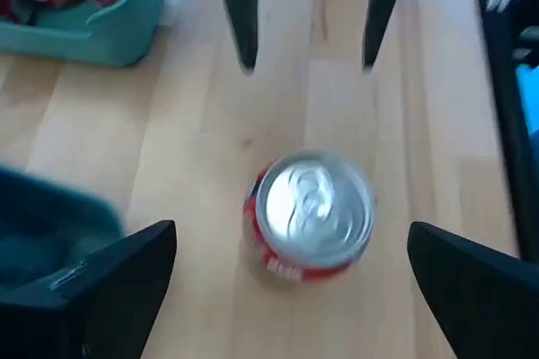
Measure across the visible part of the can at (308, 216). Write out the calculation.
True size ≈ 6.0 cm
Opposite edges: (308, 152), (308, 280)
Size in the image = 280 − 152 = 128 px
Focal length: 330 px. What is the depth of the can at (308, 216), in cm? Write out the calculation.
Distance = focal length × true size ÷ size in the image = 330 × 6.0 ÷ 128 = 15.5 cm
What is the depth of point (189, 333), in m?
0.241
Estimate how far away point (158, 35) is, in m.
0.327
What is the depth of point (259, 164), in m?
0.288
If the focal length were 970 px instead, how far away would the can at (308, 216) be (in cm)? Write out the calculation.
Distance = focal length × true size ÷ size in the image = 970 × 6.0 ÷ 128 = 45.5 cm
